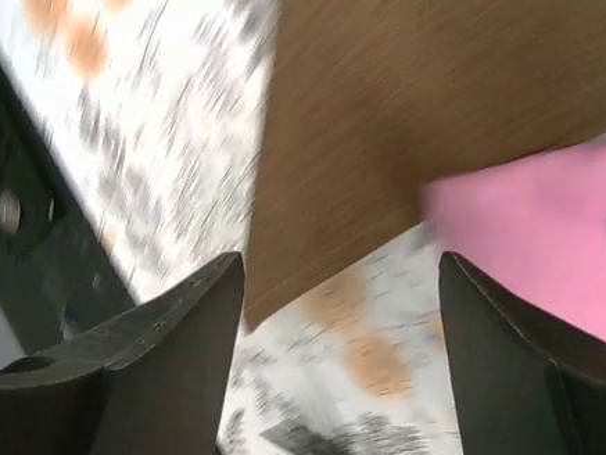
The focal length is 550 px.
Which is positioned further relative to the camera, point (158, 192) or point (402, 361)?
point (158, 192)

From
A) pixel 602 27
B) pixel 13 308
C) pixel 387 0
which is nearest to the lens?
pixel 602 27

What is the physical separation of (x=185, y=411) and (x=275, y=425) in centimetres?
18.9

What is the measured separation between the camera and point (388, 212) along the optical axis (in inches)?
8.40

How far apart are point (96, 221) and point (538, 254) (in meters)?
0.238

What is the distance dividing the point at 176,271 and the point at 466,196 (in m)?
0.165

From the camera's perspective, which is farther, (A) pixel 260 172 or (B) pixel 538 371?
(A) pixel 260 172

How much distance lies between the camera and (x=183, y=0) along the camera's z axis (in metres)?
0.247

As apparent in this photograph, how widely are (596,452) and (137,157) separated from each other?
0.264 metres

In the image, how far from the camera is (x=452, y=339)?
0.131m

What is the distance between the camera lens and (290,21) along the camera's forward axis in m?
0.219

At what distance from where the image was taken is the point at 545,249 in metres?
0.178

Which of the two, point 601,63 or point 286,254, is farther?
point 286,254

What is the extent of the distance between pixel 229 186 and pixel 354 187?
0.222 feet

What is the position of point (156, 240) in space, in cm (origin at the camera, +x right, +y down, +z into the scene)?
(-7.6, 0.7, 29.2)

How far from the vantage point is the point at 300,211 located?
0.772 ft

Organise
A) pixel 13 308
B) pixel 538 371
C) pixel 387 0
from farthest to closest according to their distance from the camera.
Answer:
pixel 13 308
pixel 387 0
pixel 538 371

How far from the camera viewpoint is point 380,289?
0.751 feet

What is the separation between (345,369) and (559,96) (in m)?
0.147

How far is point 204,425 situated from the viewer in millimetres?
115

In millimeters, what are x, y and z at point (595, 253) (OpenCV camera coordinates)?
(97, 9, 175)

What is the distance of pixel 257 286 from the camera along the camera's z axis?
257mm

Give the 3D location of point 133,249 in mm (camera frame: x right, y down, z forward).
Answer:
(-91, 11, 303)
